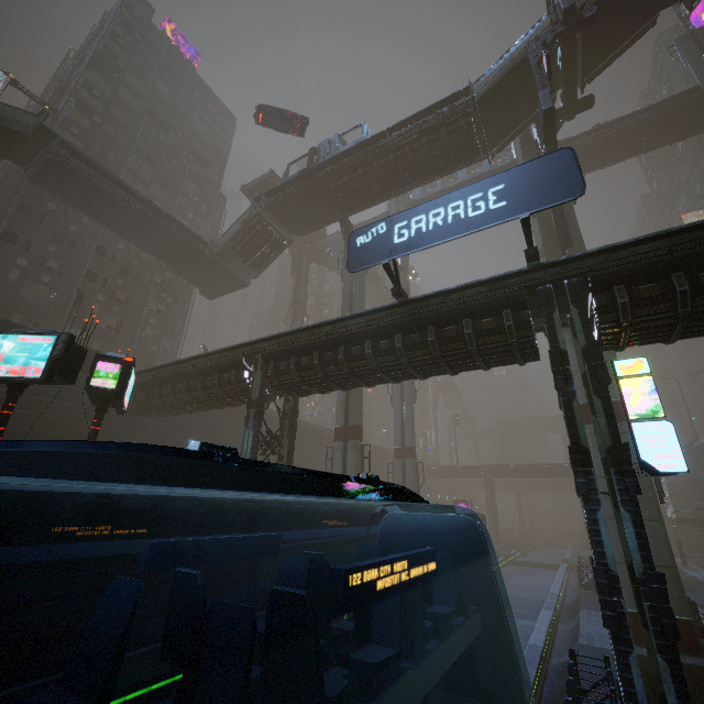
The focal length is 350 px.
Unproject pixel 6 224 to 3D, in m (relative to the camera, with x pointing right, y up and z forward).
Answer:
(-27.70, 10.17, 28.19)

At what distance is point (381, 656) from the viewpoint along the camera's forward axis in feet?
10.6

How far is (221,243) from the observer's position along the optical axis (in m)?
33.7

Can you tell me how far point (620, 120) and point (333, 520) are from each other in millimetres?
47128

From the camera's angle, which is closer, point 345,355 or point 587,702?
point 587,702

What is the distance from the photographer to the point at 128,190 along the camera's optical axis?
90.8 ft

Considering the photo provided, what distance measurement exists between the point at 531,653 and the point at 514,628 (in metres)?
6.53

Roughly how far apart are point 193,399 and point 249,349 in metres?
5.36

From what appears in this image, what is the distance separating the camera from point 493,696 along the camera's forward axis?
536 centimetres

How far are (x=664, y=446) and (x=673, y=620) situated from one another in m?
3.91

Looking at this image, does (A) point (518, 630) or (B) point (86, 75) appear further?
(B) point (86, 75)

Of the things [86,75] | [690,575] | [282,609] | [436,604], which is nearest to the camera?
[282,609]

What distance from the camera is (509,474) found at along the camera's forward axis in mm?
59000

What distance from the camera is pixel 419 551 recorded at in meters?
3.45

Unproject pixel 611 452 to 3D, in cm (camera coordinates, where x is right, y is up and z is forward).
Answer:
(704, -274, 957)

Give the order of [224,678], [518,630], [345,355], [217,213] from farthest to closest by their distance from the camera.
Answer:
[217,213] > [518,630] > [345,355] > [224,678]

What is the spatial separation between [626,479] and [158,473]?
11190mm

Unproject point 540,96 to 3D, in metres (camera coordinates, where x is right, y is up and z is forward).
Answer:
(10.45, 14.17, 19.50)

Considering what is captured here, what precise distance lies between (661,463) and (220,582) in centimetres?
1211

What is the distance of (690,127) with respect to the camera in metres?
35.7

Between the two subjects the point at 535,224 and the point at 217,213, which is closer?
the point at 535,224

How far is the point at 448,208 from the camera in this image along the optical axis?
1198 cm

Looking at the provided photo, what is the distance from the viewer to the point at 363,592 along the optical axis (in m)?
2.49
